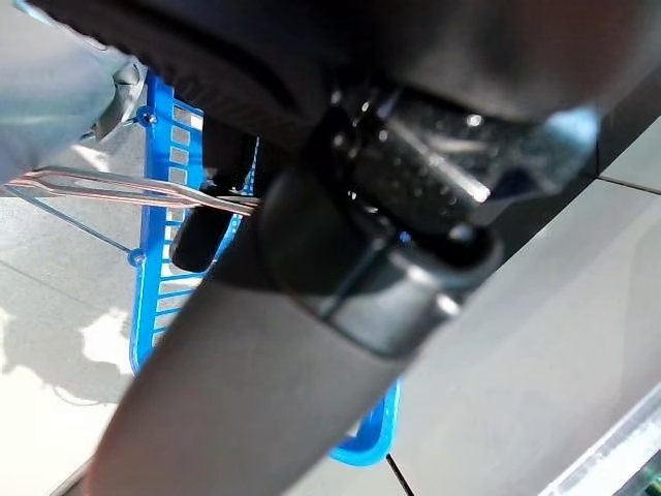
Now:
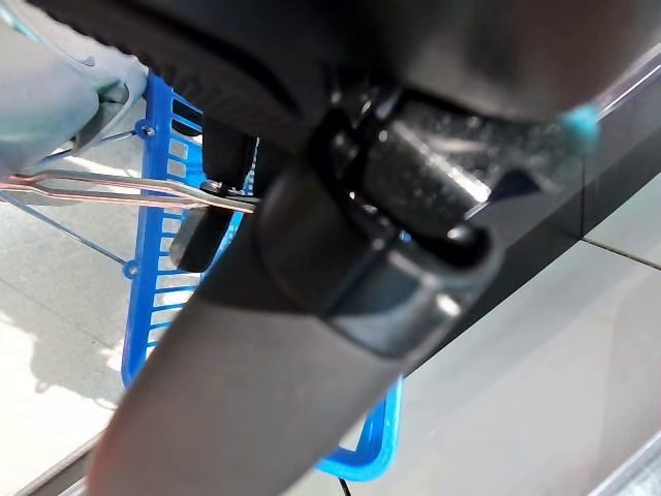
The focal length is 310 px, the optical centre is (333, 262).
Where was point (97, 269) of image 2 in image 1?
[107, 256]
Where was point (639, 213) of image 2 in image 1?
[656, 144]
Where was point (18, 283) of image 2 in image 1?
[33, 277]
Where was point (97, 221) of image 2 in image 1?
[99, 208]
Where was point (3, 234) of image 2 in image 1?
[10, 229]
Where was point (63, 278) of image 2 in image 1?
[76, 268]
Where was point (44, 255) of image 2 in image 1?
[54, 247]
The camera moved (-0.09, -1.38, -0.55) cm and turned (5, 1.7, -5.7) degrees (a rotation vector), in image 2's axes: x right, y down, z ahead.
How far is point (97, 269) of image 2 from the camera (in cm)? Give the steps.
In image 1: (107, 256)
Lens distortion: small
With the camera's turn undone = (107, 256) rotated by (-5, -1.7, 5.7) degrees = (93, 260)
Disparity in y = 260 - 269 = -9 px, too small to triangulate
Depth by eye: about 45.4 cm
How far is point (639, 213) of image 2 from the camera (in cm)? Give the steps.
In image 1: (656, 144)
Lens distortion: too large to triangulate
Depth by eye: about 66.8 cm
